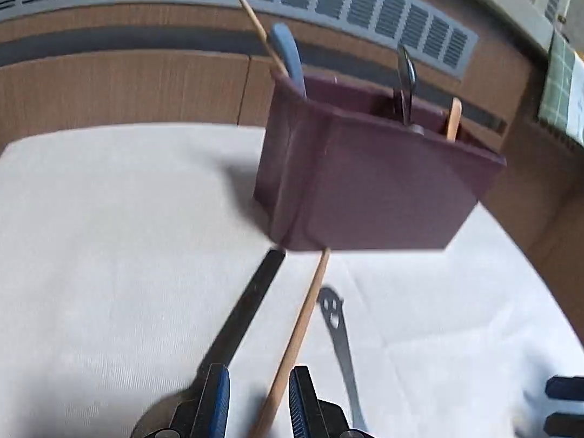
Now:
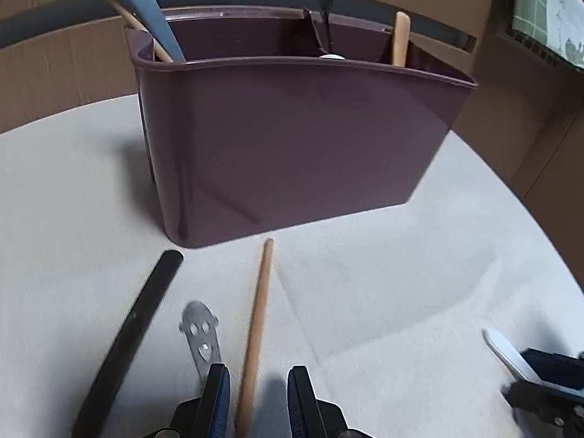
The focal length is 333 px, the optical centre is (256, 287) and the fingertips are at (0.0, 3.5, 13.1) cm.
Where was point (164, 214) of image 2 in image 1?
[274, 222]
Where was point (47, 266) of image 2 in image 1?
[164, 240]
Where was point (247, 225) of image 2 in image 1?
[315, 245]
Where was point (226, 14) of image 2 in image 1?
[338, 80]
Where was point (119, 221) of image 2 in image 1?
[229, 219]
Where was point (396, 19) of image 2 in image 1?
[452, 105]
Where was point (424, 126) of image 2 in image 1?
[462, 195]
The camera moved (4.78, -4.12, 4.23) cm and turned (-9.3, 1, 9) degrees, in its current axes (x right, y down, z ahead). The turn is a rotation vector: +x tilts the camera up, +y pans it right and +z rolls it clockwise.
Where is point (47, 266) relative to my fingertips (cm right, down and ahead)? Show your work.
In image 1: (164, 240)
Lens distortion: too large to triangulate
Depth by eye ≈ 16.1 cm
Right of the camera ≈ -11.8 cm
Down from the camera ≈ -1.2 cm
Offset = (right, down, depth) − fingertips = (-11.8, -1.2, 16.1) − (0.0, 3.5, 13.1) = (-11.8, -4.7, 3.0) cm
Between the fingers? no
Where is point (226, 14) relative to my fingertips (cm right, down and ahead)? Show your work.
In image 1: (338, 80)
Lens distortion: too large to triangulate
Depth by eye ≈ 13.6 cm
Right of the camera ≈ -1.6 cm
Down from the camera ≈ -14.9 cm
Offset = (right, down, depth) − fingertips = (-1.6, -14.9, 13.6) − (0.0, 3.5, 13.1) = (-1.6, -18.4, 0.5) cm
Between the fingers? no
